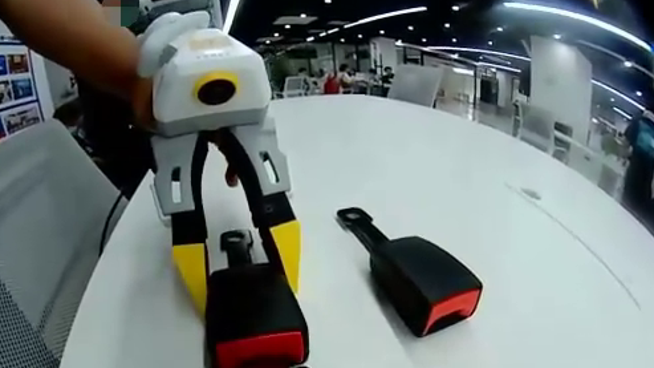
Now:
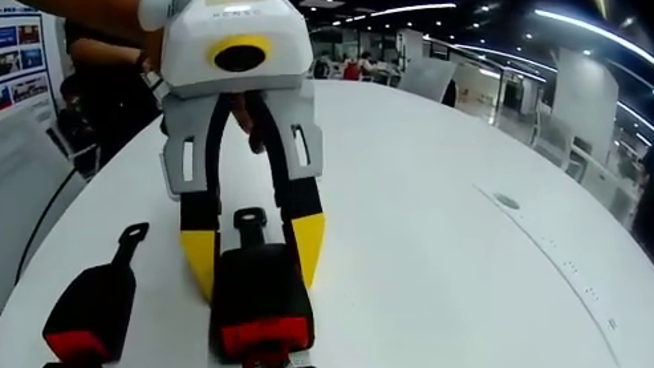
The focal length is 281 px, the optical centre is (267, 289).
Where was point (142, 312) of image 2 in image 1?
hidden
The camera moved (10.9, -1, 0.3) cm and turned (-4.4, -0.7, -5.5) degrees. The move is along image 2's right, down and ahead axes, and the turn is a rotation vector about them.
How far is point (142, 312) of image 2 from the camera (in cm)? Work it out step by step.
Same point in image 1: hidden, so can't triangulate
Depth ≈ 18.0 cm
